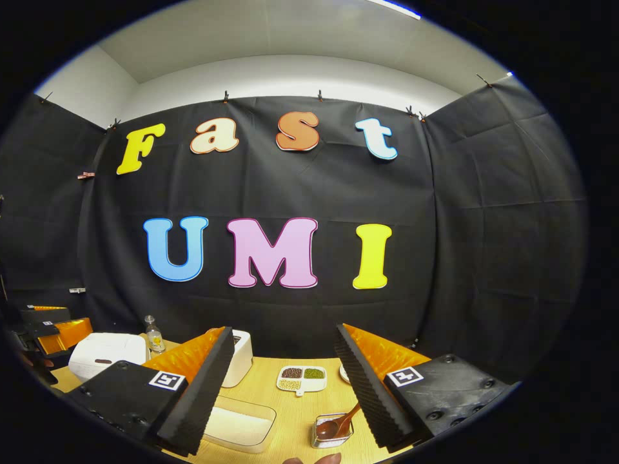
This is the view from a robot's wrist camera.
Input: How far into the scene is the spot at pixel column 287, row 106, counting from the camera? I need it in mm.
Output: 848
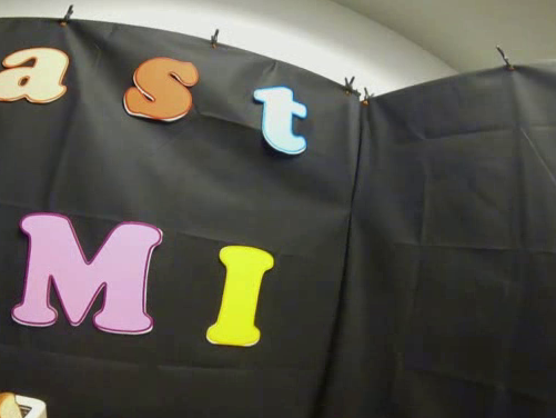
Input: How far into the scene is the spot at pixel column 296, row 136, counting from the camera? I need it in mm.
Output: 1134
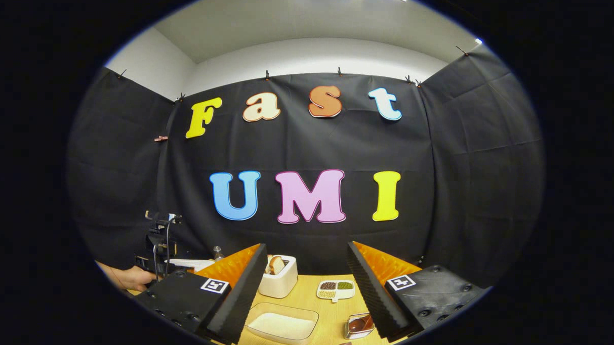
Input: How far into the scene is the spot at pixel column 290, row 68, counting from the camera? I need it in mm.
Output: 987
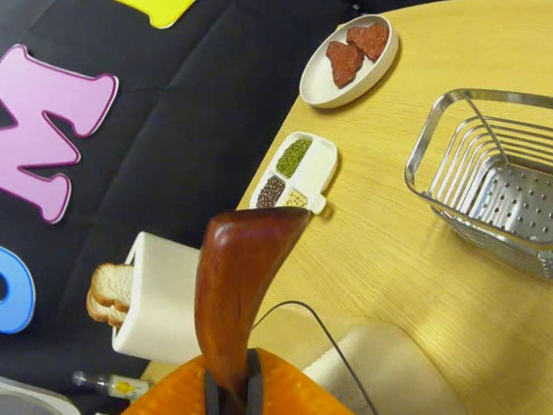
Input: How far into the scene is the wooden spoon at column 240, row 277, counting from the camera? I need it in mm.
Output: 87
